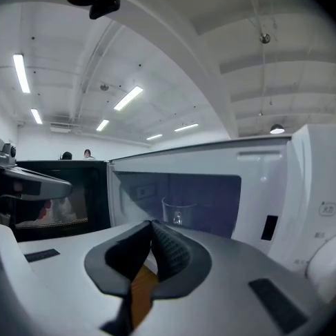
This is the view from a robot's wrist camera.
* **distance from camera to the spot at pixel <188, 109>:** 5.11m
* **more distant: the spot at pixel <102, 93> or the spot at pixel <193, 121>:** The spot at pixel <193, 121>
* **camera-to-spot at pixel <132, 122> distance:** 5.72m
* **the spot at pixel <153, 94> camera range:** 3.57m
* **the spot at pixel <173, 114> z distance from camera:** 5.30m
